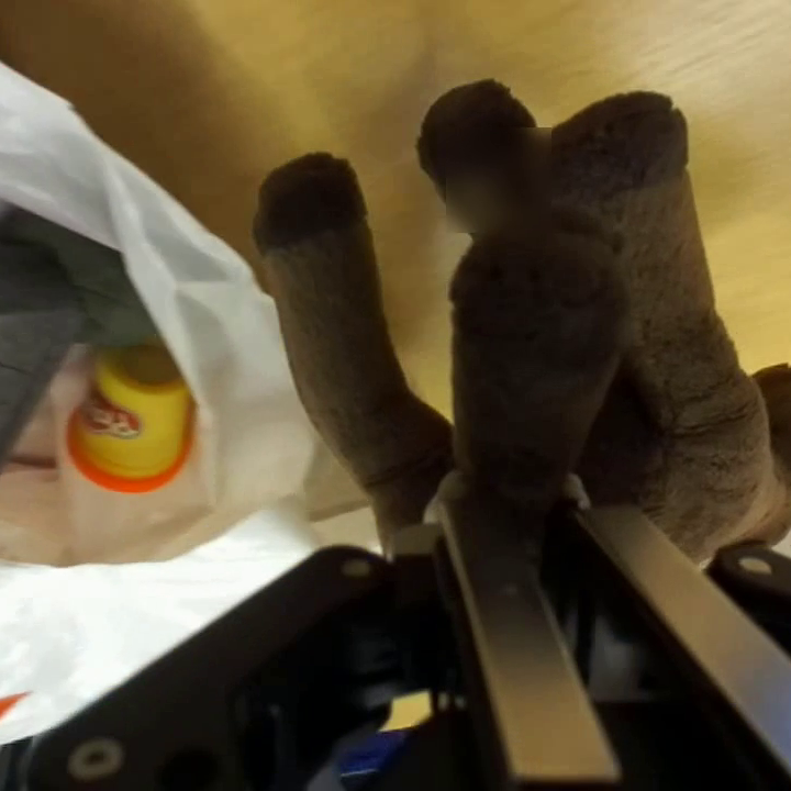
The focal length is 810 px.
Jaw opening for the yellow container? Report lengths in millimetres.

52

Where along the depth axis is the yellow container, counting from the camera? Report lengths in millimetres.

333

